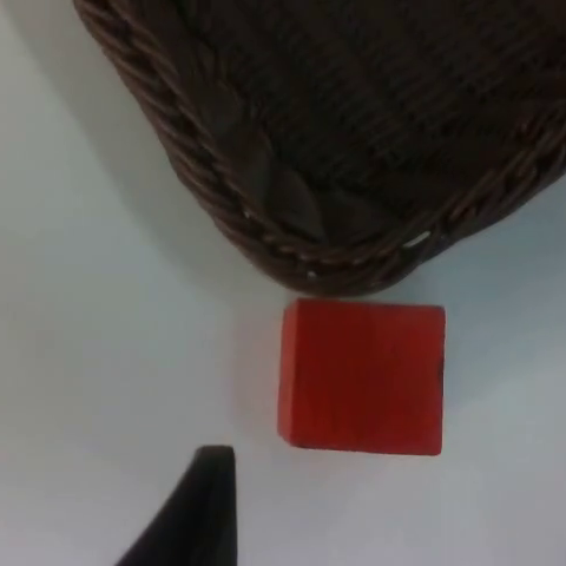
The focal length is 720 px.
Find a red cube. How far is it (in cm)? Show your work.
Position in the image: (361, 389)
Edge pixels: (358, 450), (367, 304)
Span in pixels = √((367 - 358)² + (450 - 304)²) = 146 px
Physical span ≈ 4.6 cm
Distance from the camera = focal length · physical span / span in pixels = 720 · 4.6 / 146 = 22.7 cm
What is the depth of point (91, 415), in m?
0.271
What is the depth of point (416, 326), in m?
0.231
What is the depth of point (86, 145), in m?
0.282
